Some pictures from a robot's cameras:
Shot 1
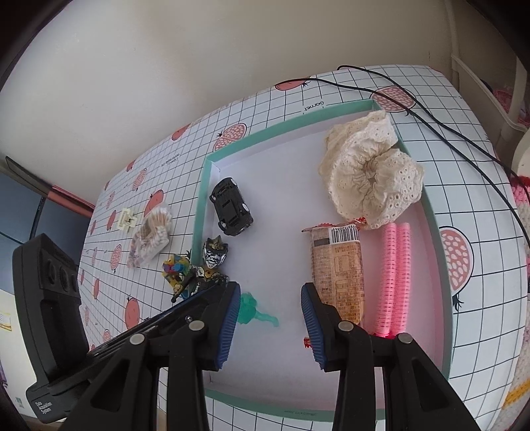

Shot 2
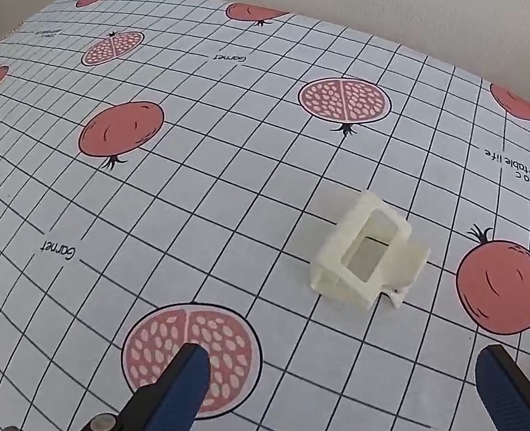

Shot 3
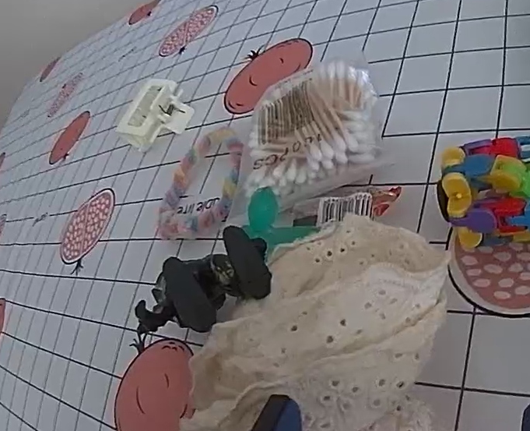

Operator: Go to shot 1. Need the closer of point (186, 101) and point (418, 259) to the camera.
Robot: Point (418, 259).
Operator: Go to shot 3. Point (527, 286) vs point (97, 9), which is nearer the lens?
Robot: Point (527, 286).
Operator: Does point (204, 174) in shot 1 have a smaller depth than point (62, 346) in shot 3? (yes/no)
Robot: Yes.
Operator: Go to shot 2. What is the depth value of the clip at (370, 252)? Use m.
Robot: Around 0.171 m.
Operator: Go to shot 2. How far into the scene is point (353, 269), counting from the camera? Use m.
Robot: Around 0.166 m.
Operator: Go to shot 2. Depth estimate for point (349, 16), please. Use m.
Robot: Around 0.387 m.
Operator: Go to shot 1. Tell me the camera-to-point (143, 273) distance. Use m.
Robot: Around 0.304 m.
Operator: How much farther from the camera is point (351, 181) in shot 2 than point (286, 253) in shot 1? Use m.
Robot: 0.035 m.
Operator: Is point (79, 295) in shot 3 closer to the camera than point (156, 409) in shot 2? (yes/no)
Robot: No.
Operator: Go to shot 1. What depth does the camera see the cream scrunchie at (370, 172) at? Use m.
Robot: Around 0.147 m.
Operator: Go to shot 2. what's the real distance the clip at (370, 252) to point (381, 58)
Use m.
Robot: Around 0.221 m.
